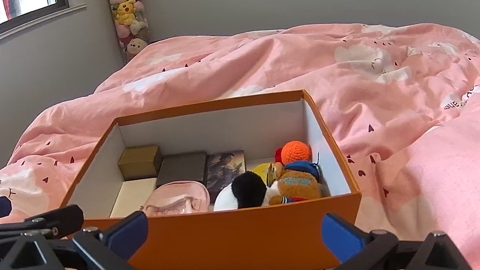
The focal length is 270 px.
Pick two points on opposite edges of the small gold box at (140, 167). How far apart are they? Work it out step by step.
Real size ≈ 5.1 cm
Opposite edges: (138, 147), (142, 179)
Size in the image = sqrt((142 - 138)^2 + (179 - 147)^2) = 32 px
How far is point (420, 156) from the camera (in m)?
0.27
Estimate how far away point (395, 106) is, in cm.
47.6
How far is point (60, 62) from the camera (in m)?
1.41
